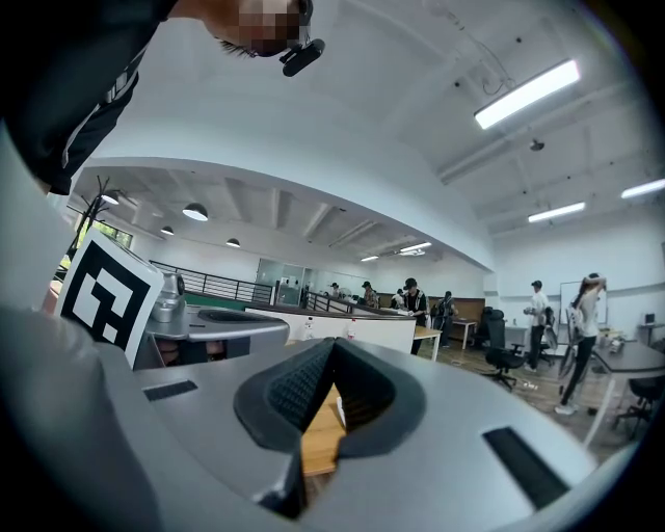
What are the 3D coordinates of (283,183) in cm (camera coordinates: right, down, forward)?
(-48.7, -75.9, 136.2)

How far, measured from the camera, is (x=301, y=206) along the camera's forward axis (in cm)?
439.4

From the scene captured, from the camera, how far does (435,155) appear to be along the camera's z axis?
79.18 inches

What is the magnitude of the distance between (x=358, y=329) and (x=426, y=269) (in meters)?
4.70

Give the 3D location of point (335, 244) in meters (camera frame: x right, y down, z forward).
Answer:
(0.029, -0.661, 5.617)

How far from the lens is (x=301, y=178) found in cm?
137.7

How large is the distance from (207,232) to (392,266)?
273.78 inches

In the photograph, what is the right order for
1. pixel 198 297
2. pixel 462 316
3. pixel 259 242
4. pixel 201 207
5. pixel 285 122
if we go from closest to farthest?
pixel 198 297 → pixel 285 122 → pixel 201 207 → pixel 462 316 → pixel 259 242

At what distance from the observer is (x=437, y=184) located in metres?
2.27

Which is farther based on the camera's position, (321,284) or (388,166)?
(321,284)

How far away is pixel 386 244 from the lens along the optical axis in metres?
5.25

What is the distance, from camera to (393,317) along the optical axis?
151.8 cm

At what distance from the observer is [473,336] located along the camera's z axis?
307.0cm

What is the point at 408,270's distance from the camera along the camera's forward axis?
5.39 meters

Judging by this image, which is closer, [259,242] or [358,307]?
[358,307]

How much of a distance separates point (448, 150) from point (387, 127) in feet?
3.46

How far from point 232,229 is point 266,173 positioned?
489.7 cm

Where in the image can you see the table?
(317, 435)
